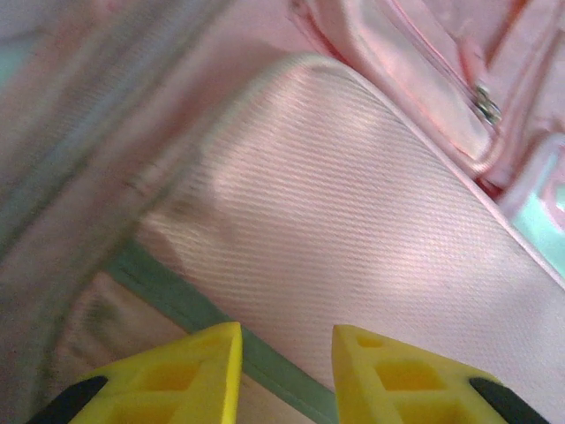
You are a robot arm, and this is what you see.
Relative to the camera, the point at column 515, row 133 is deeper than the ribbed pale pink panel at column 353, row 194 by 0.045 m.
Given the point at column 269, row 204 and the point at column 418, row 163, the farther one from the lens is the point at column 418, row 163.
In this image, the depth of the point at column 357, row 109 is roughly 0.114 m.
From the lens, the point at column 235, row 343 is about 0.081 m away.
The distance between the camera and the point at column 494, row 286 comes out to 0.130 m.
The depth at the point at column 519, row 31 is 0.176 m.
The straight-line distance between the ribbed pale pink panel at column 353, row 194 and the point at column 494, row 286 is 0.068 m.
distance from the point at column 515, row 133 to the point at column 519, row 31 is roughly 0.060 m
